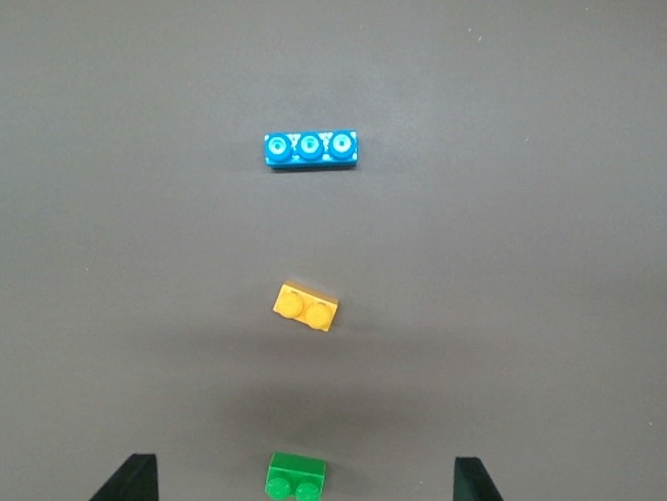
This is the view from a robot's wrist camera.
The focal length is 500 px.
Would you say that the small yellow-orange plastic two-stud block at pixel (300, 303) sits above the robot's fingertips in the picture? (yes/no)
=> Yes
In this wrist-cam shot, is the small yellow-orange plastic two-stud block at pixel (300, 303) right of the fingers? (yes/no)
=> No
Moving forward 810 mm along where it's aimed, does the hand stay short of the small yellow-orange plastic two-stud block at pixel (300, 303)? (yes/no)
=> No
